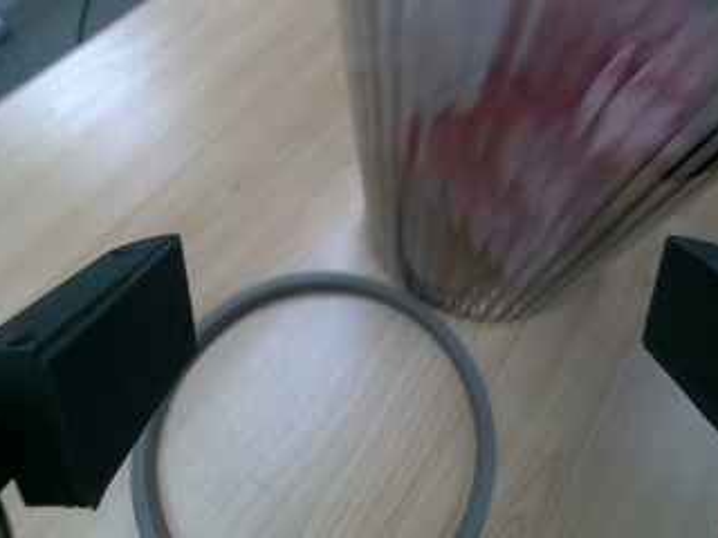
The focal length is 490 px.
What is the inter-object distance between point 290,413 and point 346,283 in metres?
0.093

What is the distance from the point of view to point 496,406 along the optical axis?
0.303m

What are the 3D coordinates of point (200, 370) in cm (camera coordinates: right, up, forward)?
(-10.1, -6.5, 31.9)

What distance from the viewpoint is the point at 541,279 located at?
251 mm

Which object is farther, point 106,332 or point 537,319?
point 537,319

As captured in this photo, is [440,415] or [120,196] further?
[120,196]

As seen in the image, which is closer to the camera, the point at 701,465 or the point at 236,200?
the point at 701,465

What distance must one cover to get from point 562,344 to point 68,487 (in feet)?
1.010

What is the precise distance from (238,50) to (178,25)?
66mm

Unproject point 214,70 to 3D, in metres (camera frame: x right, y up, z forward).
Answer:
(-0.125, 0.173, 0.431)

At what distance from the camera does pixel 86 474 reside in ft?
0.213

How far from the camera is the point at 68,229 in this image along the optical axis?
368 millimetres

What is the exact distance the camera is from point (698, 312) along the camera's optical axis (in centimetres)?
7.5

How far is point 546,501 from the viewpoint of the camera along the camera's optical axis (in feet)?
0.917

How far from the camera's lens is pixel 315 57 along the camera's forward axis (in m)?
0.434

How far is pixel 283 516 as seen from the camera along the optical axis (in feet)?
0.928

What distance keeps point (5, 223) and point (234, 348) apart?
0.663ft
